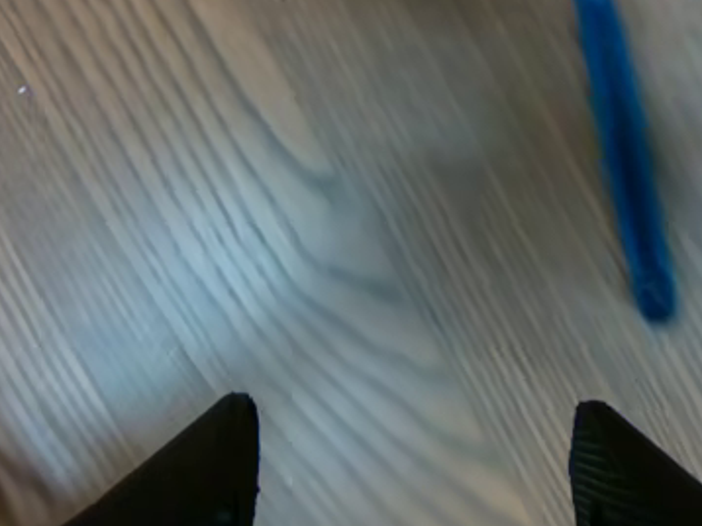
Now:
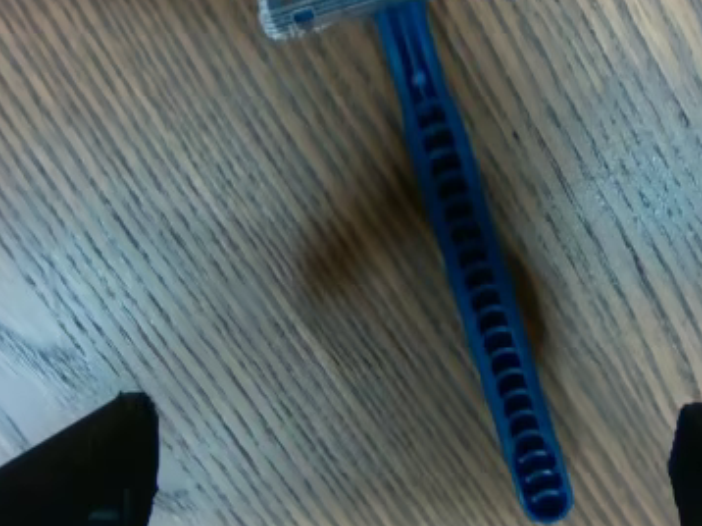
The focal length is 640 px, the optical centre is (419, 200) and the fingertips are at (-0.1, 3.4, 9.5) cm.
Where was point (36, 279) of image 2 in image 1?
[319, 129]
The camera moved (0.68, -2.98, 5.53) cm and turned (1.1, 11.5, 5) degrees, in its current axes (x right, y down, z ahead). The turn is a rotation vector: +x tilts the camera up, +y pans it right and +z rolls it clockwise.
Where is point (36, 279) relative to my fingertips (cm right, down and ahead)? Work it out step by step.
Same point in image 1: (319, 129)
Lens distortion: small
Without the rotation = (319, 129) rotated by (-1.1, -11.5, -5) degrees = (176, 153)
Parallax in x = 176 - 36 = 140 px
Pixels from centre = 176 - 419 = -243 px
Depth = (focal length * move right - pixels from centre * move ahead) / parallax = (640 * 0.68 - (-243) * 5.53) / 140 = (435.2 - (-1343.79)) / 140 = 1778.99 / 140 = 12.7 cm
Right of the camera = (x - centre x) * depth / focal length = (36 - 419) * 12.7 / 640 = -7.6 cm
Down from the camera = (y - centre y) * depth / focal length = (279 - 200) * 12.7 / 640 = 1.6 cm
Offset = (right, down, depth) - fingertips = (-7.6, 1.6, 12.7) - (-0.1, 3.4, 9.5) = (-7.5, -1.8, 3.2) cm
If I closed now, would that point be between the fingertips? no
